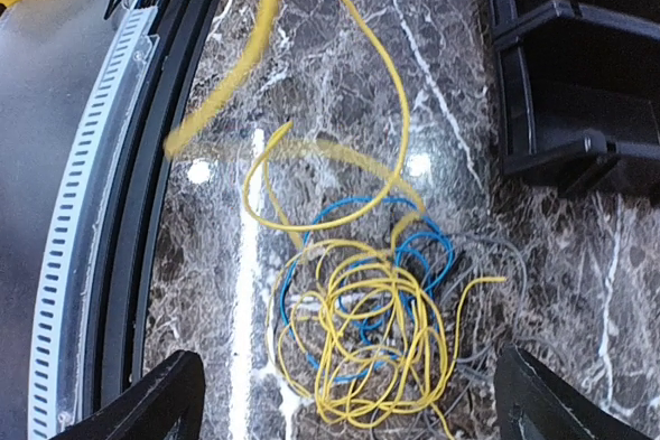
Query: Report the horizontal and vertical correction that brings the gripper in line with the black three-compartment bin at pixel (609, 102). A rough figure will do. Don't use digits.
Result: right: nine inches; up: one inch
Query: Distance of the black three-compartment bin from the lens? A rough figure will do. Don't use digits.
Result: eleven inches
